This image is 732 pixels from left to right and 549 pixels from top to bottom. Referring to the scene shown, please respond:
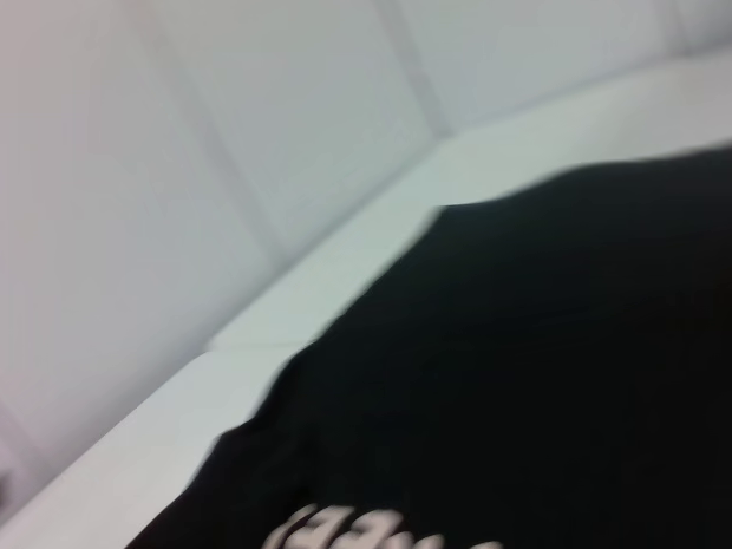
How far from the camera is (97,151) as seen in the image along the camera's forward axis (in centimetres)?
86.5

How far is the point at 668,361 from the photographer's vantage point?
42.2cm

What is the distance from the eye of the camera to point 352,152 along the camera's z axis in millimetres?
1099

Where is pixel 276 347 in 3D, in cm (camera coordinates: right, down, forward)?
(-9.8, 8.0, 78.4)

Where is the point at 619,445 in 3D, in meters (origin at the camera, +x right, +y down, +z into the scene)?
(0.133, 0.090, 0.378)

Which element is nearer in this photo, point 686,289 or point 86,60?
point 686,289

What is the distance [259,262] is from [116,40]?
33.2cm

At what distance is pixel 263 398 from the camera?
0.668 meters

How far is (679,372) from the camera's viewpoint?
1.342ft

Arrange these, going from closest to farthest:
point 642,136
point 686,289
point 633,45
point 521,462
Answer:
point 521,462
point 686,289
point 642,136
point 633,45

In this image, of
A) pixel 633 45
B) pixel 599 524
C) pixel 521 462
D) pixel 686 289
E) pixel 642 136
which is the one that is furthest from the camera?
pixel 633 45

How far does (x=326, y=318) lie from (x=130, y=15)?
0.445m

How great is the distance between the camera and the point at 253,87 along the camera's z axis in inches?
38.86

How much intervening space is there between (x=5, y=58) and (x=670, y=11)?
31.78 inches

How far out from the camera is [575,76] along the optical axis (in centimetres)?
106.1

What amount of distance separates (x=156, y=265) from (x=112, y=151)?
0.485 feet

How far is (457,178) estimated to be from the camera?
1.048 metres

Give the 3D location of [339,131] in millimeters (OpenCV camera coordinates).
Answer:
(-40, -216, 1081)

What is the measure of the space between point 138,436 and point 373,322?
27.9cm

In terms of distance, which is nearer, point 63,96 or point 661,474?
point 661,474

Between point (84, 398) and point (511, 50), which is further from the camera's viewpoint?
point (511, 50)

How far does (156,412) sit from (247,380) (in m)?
0.125

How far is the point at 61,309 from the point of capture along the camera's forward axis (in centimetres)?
84.7
